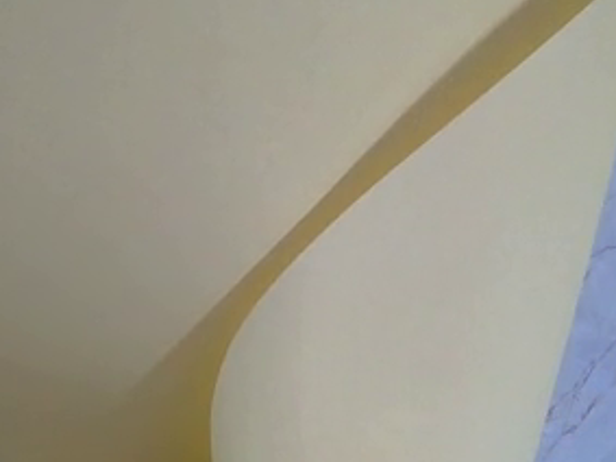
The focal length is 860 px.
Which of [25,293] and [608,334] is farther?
[608,334]

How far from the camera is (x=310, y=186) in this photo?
3.54 inches

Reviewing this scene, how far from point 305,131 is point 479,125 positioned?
2.5cm

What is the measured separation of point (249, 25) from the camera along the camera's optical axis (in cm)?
8.2

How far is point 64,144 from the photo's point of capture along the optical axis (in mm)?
74

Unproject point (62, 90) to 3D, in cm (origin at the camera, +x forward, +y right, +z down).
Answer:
(7.3, -2.1, -1.2)

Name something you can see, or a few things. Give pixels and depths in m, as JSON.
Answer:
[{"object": "paper", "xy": [53, 40], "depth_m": 0.071}]

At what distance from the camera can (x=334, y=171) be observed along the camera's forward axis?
0.091 metres

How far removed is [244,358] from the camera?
3.52 inches

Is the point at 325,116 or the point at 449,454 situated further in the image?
the point at 449,454

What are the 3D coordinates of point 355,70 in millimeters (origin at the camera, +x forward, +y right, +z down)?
(90, 5, -17)

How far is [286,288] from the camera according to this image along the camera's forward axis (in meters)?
0.091

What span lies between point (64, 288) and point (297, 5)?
0.036 meters

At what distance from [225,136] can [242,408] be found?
0.095ft

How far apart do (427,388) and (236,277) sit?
33mm

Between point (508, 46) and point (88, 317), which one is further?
point (508, 46)

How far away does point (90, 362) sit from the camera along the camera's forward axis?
79mm

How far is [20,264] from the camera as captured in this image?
2.89 inches
